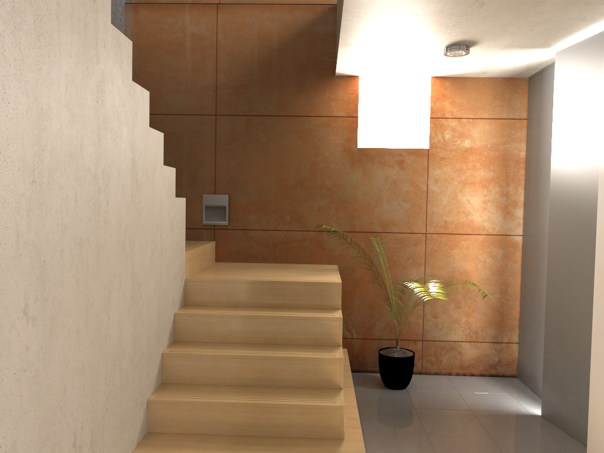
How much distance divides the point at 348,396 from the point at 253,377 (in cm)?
72

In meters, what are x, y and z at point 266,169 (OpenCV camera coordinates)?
(-0.30, -0.49, 4.46)

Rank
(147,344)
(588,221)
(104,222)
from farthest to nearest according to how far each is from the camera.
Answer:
(588,221) > (147,344) > (104,222)

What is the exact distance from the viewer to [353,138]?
174 inches

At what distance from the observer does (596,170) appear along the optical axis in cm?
313

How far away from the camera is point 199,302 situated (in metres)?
3.51

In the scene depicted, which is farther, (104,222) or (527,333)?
(527,333)

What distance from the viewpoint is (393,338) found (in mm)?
4479

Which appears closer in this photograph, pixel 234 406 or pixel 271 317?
pixel 234 406

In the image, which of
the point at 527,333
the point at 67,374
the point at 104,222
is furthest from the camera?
the point at 527,333

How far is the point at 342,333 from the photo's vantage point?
4495 millimetres

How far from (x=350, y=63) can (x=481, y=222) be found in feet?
5.62

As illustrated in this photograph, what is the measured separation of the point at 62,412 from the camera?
6.10 feet

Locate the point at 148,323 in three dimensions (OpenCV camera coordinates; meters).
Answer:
(-0.81, 0.52, 2.78)

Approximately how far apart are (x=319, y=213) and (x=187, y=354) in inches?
73.1

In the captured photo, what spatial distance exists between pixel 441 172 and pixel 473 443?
7.08ft

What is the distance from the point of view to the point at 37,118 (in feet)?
5.43

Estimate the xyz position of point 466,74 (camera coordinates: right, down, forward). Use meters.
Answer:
(1.34, -1.24, 4.27)

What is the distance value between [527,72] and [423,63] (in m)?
0.90

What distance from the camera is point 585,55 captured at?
3.24 metres

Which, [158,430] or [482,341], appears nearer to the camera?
[158,430]

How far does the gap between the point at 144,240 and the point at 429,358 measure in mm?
2816

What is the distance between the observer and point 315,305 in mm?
3484
